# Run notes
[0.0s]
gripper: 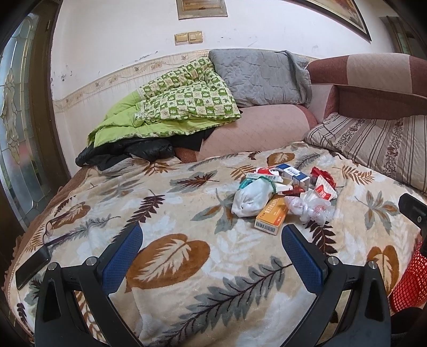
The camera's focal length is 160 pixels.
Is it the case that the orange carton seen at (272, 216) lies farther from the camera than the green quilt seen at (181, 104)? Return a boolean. false
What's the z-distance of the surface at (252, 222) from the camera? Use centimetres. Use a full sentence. Looking through the camera, the surface at (252, 222) is about 30.2 centimeters away.
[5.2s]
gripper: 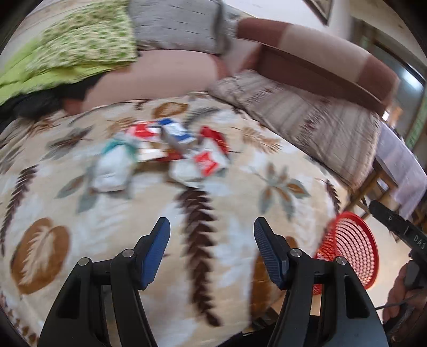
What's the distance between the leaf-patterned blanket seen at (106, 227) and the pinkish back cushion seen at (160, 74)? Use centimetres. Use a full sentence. In the real scene, the leaf-patterned blanket seen at (106, 227) and the pinkish back cushion seen at (160, 74) are separated by 59.4 centimeters, point to point.
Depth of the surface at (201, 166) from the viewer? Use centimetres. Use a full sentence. The depth of the surface at (201, 166) is 28.6 centimeters.
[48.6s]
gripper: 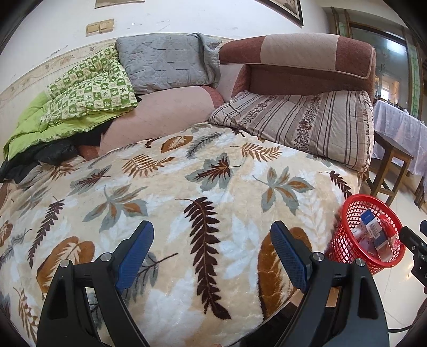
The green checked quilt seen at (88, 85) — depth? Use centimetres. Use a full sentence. Measured from the camera, the green checked quilt seen at (88, 85) is 46.7 centimeters away.
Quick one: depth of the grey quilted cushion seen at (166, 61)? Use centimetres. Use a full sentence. The camera sees the grey quilted cushion seen at (166, 61) at a depth of 67.5 centimeters.
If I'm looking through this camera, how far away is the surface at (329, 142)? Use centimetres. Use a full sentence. From the lens, the surface at (329, 142) is about 42.4 centimeters away.
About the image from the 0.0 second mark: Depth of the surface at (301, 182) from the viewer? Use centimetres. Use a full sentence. The image puts the surface at (301, 182) at a depth of 36.3 centimeters.
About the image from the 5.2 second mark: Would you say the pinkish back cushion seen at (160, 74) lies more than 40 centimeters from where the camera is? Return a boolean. true
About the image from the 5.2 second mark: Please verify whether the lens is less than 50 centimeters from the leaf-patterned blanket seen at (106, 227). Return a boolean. true
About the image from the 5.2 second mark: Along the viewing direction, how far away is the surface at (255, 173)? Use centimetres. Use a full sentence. The depth of the surface at (255, 173) is 35.0 centimeters.
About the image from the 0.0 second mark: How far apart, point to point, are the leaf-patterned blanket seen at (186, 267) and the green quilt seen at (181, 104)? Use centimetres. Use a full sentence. Taking depth into account, the leaf-patterned blanket seen at (186, 267) and the green quilt seen at (181, 104) are 61.3 centimeters apart.
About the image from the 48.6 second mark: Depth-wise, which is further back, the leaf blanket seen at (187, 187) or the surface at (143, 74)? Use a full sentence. In terms of distance to the camera, between the leaf blanket seen at (187, 187) and the surface at (143, 74) the larger belongs to the surface at (143, 74).
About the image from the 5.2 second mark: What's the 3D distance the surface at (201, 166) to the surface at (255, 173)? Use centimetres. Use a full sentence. The real-world distance between the surface at (201, 166) and the surface at (255, 173) is approximately 13.0 centimeters.
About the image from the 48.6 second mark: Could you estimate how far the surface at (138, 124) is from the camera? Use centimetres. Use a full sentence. The camera is separated from the surface at (138, 124) by 63.0 centimeters.
